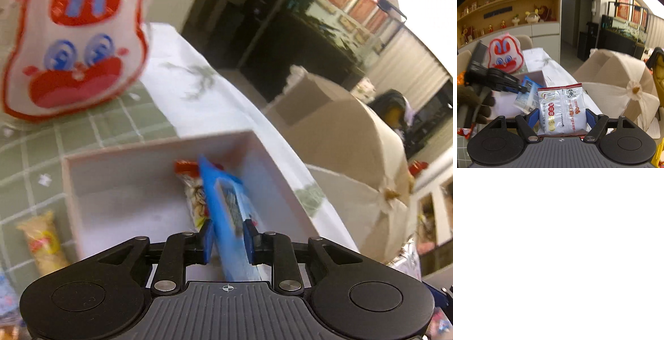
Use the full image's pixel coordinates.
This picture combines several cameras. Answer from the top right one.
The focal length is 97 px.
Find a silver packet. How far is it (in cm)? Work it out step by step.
Position in the image: (562, 109)
Opposite edges: (539, 113), (585, 108)
Apparent size = sqrt((585 - 539)^2 + (113 - 108)^2) = 46 px
Real size ≈ 6.4 cm
Depth = focal length * real size / apparent size = 97 * 6.4 / 46 = 13.5 cm
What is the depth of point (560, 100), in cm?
13.9
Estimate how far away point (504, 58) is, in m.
0.391
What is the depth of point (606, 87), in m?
0.370
